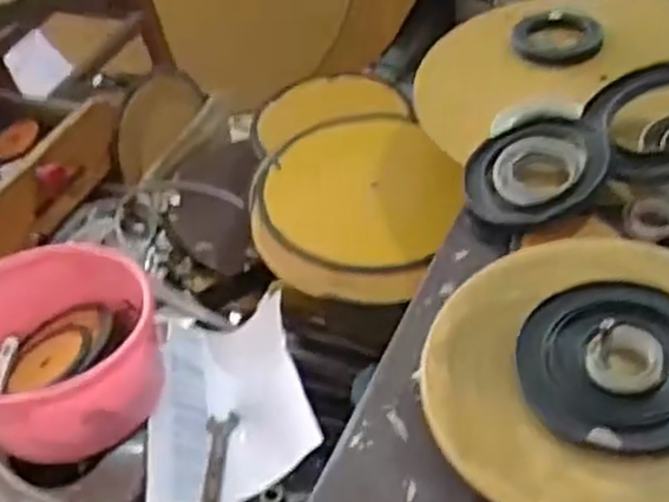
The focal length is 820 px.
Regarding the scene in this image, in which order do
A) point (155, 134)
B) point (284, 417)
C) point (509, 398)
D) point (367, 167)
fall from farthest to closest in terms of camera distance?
1. point (155, 134)
2. point (367, 167)
3. point (284, 417)
4. point (509, 398)

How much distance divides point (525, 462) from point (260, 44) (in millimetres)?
2013

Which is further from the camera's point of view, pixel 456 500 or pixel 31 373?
pixel 31 373

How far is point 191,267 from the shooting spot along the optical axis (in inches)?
48.71

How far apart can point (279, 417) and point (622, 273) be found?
454 mm

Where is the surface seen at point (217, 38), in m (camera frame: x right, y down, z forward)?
(-0.329, -0.612, 2.446)

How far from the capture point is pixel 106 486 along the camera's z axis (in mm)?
888

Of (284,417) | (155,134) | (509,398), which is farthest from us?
(155,134)

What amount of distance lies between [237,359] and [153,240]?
0.249 m

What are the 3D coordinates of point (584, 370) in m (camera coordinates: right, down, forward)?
(0.200, 0.096, 0.633)

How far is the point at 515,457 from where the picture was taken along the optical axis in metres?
0.594

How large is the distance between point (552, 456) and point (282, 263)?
0.479 meters

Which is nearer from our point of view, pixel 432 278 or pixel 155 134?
pixel 432 278

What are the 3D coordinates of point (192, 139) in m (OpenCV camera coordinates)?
(-0.228, -0.181, 1.394)

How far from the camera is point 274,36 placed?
2.393 metres

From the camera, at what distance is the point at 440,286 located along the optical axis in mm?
800

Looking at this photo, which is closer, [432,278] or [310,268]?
[432,278]

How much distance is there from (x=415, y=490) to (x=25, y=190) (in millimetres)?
750

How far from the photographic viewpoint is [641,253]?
65.6 centimetres

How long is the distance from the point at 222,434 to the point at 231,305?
0.260 m

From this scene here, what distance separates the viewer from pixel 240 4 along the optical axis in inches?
94.06

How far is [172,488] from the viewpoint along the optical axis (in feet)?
2.878

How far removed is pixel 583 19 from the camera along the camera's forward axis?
1091 mm
